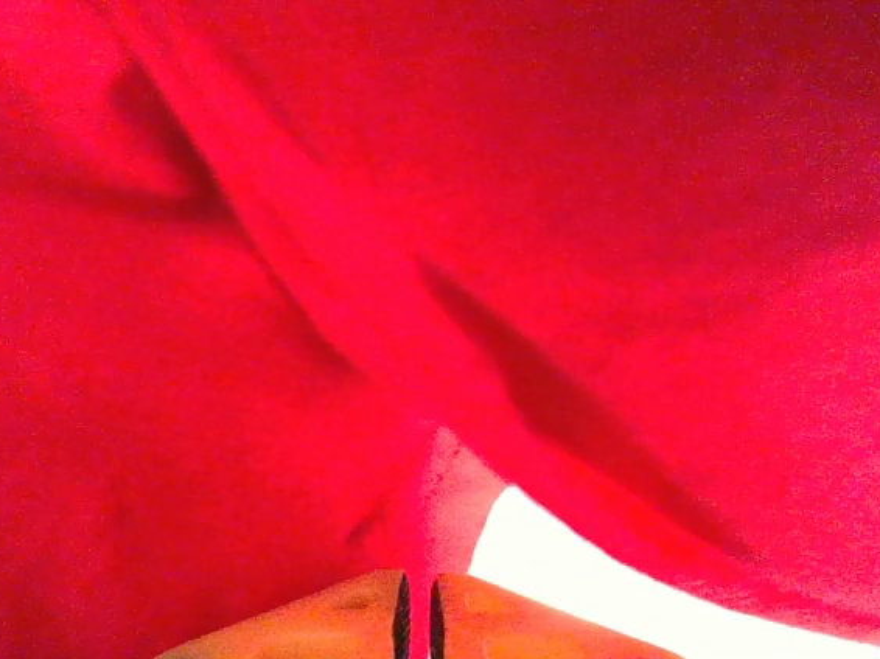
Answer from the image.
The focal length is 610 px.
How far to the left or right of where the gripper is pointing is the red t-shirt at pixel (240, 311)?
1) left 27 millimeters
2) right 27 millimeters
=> 1
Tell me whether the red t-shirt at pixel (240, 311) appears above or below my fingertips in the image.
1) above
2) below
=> 1
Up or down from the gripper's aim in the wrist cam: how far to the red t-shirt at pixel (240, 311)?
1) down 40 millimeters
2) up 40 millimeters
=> 2
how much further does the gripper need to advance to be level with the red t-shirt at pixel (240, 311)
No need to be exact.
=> 18 millimeters
